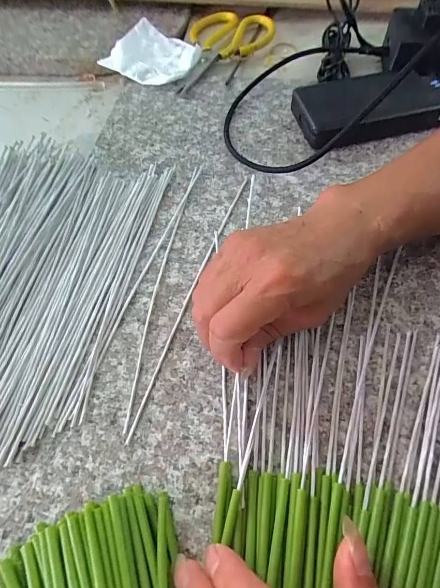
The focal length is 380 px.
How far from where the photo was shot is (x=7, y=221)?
31.8cm

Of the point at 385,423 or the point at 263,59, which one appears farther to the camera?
the point at 263,59

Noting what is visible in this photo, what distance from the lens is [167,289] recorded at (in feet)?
0.990

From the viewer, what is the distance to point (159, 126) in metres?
0.407

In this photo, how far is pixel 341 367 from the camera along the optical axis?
263mm

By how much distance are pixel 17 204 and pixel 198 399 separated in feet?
0.760

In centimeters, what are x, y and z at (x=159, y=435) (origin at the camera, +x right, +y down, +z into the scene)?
(-4.0, 9.2, 24.6)

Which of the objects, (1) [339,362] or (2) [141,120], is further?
(2) [141,120]

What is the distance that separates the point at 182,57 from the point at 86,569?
50.4 centimetres

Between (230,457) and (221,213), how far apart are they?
0.668ft

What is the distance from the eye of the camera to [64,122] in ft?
1.477

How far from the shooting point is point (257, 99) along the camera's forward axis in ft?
1.384

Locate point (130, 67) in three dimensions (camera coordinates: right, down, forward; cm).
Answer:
(-11.0, -27.6, 45.9)

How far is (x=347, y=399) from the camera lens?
0.252 m

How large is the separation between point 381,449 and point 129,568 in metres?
0.160

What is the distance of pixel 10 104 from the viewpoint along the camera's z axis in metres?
0.478

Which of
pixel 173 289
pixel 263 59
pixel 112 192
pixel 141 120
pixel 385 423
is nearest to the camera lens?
pixel 385 423

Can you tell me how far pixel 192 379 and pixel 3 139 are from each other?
396 millimetres

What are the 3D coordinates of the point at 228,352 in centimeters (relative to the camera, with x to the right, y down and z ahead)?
(0.5, 3.4, 21.6)

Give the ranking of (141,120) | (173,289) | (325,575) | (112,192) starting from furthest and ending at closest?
(141,120) → (112,192) → (173,289) → (325,575)

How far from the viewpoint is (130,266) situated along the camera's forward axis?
1.023ft

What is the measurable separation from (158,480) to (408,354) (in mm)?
188
